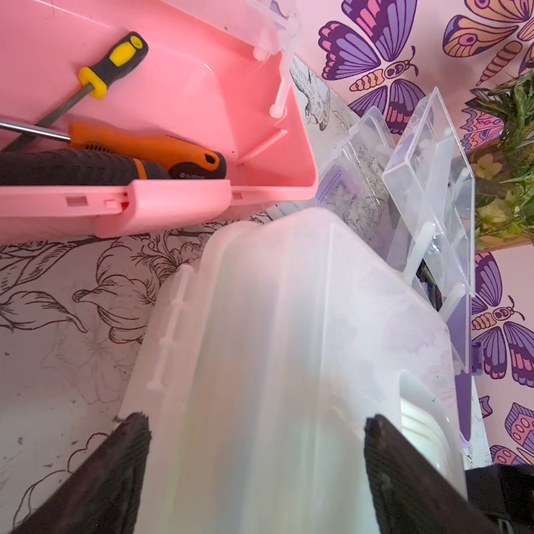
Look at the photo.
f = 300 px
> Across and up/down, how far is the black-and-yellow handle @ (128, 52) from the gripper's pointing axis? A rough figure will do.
9 cm left, then 11 cm up
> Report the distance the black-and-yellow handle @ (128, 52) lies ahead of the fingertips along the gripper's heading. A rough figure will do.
17 cm
